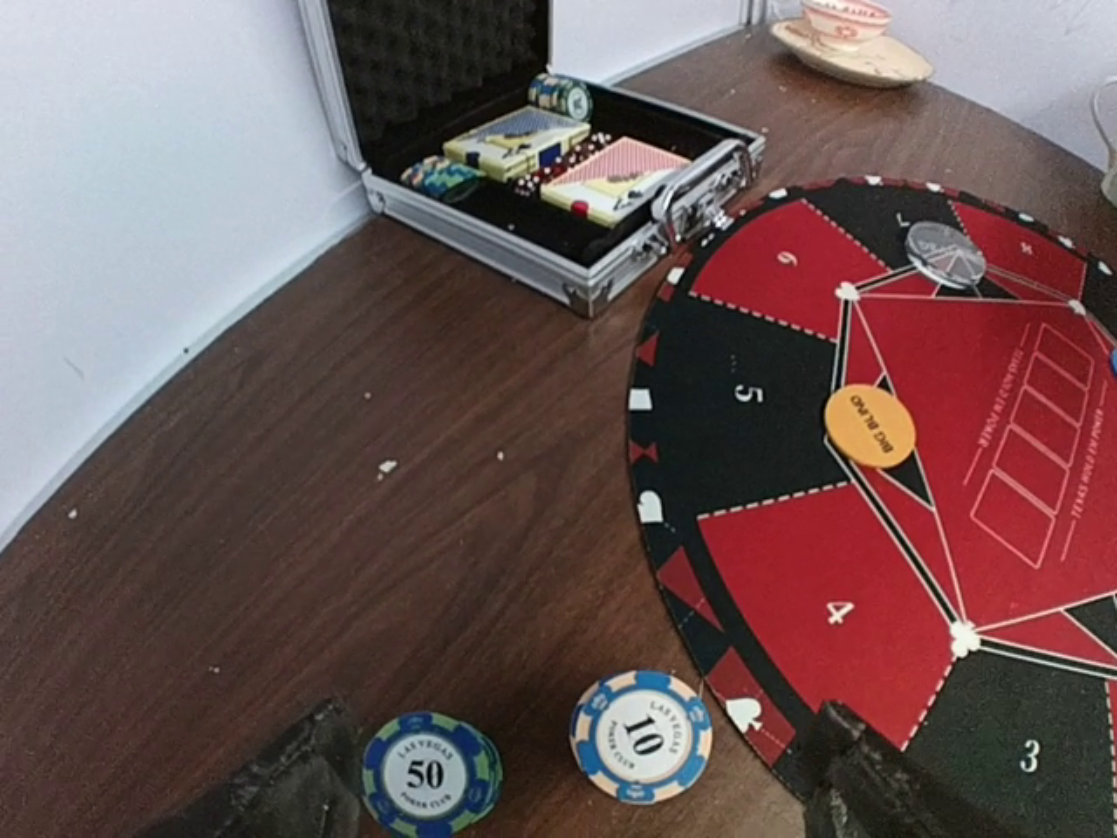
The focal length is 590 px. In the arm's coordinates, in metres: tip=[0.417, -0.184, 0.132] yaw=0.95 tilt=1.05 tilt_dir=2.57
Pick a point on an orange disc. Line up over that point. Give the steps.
Orange disc: pixel (870, 426)
Spot straight below the gripper: (599, 765)
Error right in the picture ≈ 0.133 m
Error up in the picture ≈ 0.146 m
Picture right, in the arm's axes = (cos(yaw), sin(yaw)) = (cos(0.95), sin(0.95)) = (0.582, 0.813)
Picture up, in the arm's axes = (-sin(yaw), cos(yaw)) = (-0.813, 0.582)
Move = error right × picture right + error up × picture up = 0.133 × (0.582, 0.813) + 0.146 × (-0.813, 0.582) = (-0.041, 0.193) m
Goal = tip + move = (0.417, -0.184) + (-0.041, 0.193) = (0.376, 0.009) m
Distance to move = √((-0.041)² + 0.193²) = 0.197 m
Lined up already (within 0.02 m)? 0.197 ≥ 0.02, so no
